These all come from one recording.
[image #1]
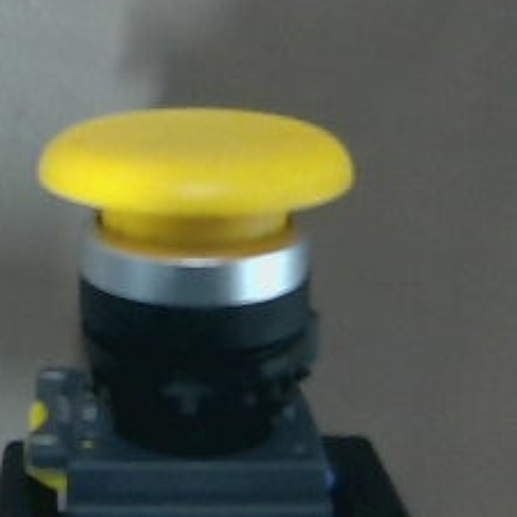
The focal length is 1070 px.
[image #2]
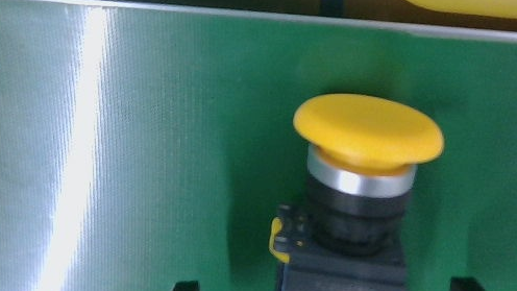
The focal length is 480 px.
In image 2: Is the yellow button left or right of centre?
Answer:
Right.
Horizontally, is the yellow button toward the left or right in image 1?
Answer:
Left.
